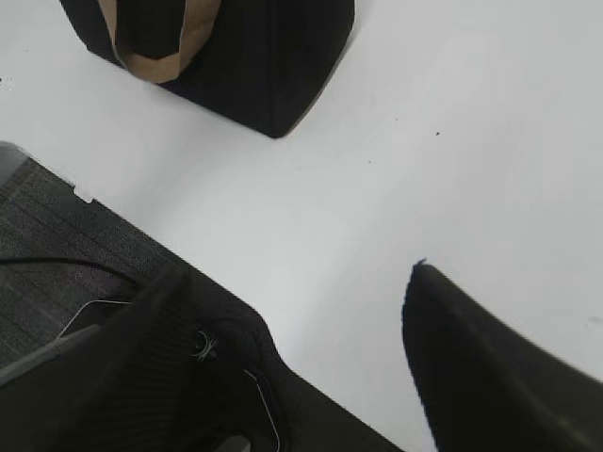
nearer item, the spot at pixel <279, 26> vs the spot at pixel <66, 67>: the spot at pixel <279, 26>
the spot at pixel <565, 300> camera range: 39 cm
the spot at pixel <120, 382> distance from lens: 8 cm
the spot at pixel <415, 81> range from camera: 47 cm
distance camera to the spot at pixel <115, 356>: 8 cm
